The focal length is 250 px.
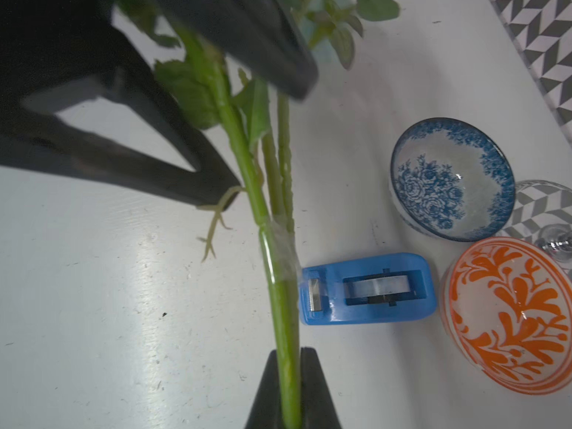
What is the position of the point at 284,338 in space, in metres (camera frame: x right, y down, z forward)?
(0.000, 0.033, 0.069)

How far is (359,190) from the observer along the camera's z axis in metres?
0.293

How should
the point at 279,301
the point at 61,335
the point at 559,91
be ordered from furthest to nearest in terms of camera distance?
the point at 559,91
the point at 61,335
the point at 279,301

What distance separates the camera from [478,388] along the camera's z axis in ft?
0.778

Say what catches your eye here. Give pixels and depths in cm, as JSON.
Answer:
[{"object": "blue tape dispenser", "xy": [366, 287], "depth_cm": 21.0}, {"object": "bouquet", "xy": [274, 291], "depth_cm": 7.1}, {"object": "bench", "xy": [97, 299], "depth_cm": 23.3}]

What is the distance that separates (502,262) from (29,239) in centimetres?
46.0

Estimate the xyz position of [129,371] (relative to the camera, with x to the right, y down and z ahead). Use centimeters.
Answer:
(-14.4, 13.5, 21.7)

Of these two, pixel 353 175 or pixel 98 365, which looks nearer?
pixel 98 365

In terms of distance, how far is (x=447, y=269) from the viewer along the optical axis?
272 mm

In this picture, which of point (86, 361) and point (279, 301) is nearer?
point (279, 301)

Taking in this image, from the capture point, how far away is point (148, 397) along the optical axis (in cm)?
21.2

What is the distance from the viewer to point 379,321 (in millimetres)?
207

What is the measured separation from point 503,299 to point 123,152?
1.003 feet

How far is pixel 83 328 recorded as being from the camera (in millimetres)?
224

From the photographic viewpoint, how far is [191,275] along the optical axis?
0.247m

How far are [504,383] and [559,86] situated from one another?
37.1 centimetres

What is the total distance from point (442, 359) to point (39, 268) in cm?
40.6

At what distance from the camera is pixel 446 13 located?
1.325ft
